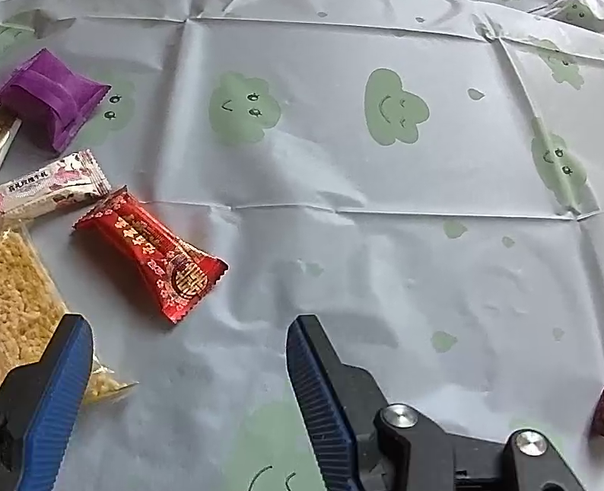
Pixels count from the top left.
- pixel of the tablecloth: x=351, y=201
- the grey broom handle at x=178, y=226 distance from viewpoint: grey broom handle not found
- more distant: the point at x=149, y=189 or the point at x=218, y=64: the point at x=218, y=64
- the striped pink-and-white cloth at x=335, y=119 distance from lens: not in frame
- depth to the point at x=408, y=52: 326 millimetres
